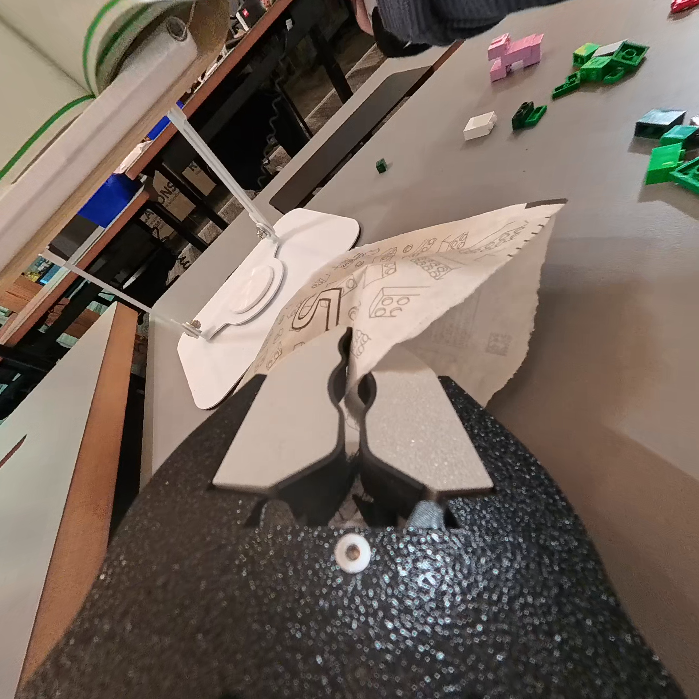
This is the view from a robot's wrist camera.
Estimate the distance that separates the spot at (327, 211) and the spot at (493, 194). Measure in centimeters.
roughly 18.0 cm
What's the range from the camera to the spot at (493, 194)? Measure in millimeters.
roughly 201 mm
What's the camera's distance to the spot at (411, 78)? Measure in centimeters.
roughly 37.8 cm
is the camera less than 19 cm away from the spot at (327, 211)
no
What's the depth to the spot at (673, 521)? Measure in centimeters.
roughly 9.1 cm
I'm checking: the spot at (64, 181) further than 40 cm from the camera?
no
